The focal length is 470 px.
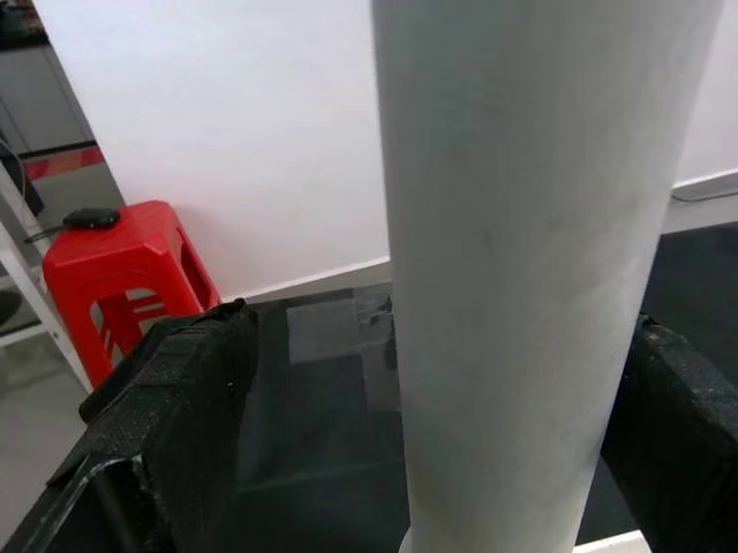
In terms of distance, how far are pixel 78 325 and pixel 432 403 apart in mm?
1197

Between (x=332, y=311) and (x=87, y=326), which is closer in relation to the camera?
(x=332, y=311)

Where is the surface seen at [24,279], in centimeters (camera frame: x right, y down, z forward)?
(-81.3, 1.7, 108.5)

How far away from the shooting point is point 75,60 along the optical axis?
37.64 inches

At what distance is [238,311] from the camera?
94 mm

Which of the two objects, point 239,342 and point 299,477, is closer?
point 239,342

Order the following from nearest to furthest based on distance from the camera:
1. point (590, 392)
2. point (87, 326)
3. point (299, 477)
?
1. point (590, 392)
2. point (299, 477)
3. point (87, 326)

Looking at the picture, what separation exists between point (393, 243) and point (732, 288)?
35.3 centimetres

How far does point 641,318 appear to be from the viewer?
0.081m

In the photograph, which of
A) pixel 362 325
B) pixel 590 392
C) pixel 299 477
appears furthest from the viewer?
pixel 362 325

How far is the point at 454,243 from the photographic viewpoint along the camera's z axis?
53 millimetres

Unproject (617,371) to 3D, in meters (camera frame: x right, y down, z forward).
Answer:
(0.036, 0.014, 0.066)

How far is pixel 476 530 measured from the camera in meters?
0.078

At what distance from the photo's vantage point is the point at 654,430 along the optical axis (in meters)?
0.070

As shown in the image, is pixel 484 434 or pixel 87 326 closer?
pixel 484 434

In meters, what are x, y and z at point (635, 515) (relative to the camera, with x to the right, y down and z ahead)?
(0.044, 0.040, 0.076)

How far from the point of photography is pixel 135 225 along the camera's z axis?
1.074 metres

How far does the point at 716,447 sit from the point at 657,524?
1.9 centimetres

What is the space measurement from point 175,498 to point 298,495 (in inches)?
7.21

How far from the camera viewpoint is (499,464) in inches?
2.71

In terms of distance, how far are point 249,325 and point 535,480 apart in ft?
0.198

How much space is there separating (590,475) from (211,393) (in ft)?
0.212

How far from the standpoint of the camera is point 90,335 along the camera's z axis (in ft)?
3.511
